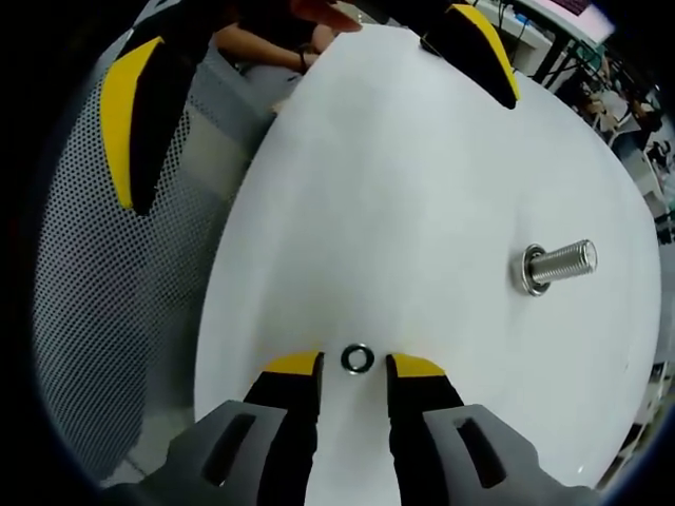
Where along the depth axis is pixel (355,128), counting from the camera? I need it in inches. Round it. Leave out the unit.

6

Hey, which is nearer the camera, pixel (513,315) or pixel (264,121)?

pixel (513,315)

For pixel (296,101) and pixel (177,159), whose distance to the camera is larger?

pixel (296,101)

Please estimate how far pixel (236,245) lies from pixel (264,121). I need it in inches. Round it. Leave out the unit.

4

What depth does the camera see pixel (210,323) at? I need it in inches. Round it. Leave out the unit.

5

